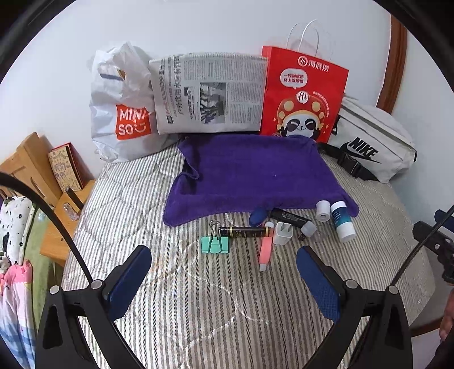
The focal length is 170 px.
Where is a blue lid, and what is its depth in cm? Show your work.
Position in the image: (258, 216)
Endpoints: (249, 225), (264, 209)
Size in the image = sqrt((264 - 249)^2 + (225 - 209)^2) = 22 px
Real size: about 3.6 cm
Distance = focal length * real size / size in the image = 170 * 3.6 / 22 = 27.8 cm
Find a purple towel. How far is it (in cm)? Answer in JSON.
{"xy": [250, 173], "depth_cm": 37.3}
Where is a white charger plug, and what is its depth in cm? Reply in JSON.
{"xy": [283, 233], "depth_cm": 25.4}
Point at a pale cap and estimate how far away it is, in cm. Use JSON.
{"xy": [309, 229], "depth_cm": 26.1}
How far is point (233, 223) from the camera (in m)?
0.30
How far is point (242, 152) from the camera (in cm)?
42.5
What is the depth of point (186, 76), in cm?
31.6
